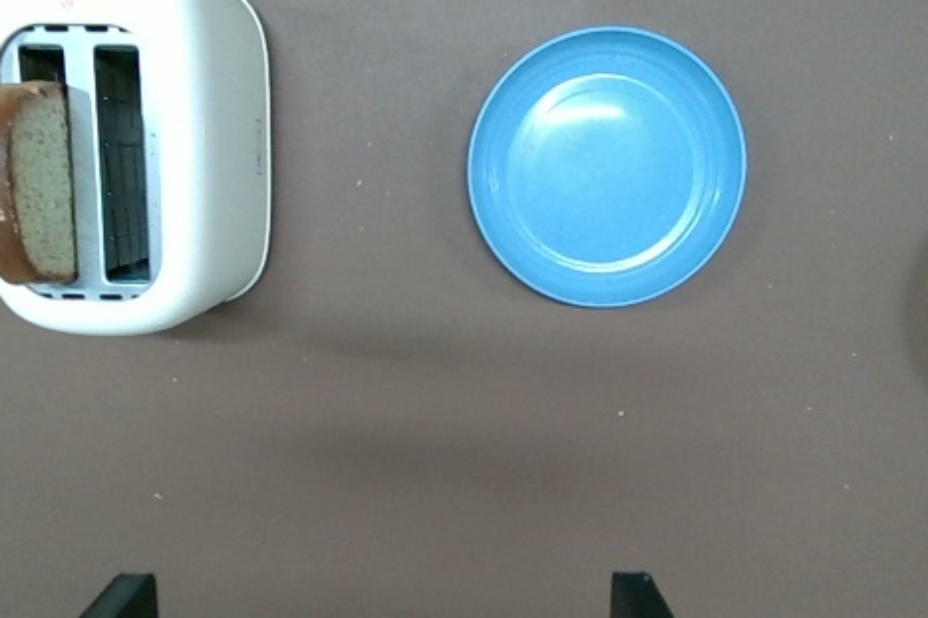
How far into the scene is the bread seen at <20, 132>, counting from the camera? 14.8 in.
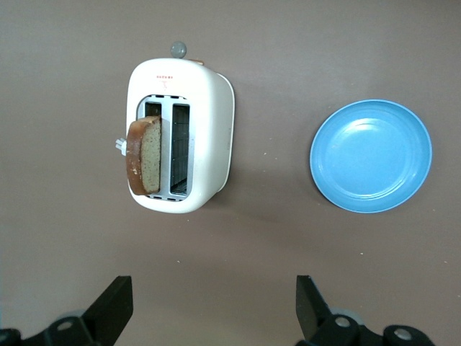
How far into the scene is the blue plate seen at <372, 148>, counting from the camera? 19.2 in.
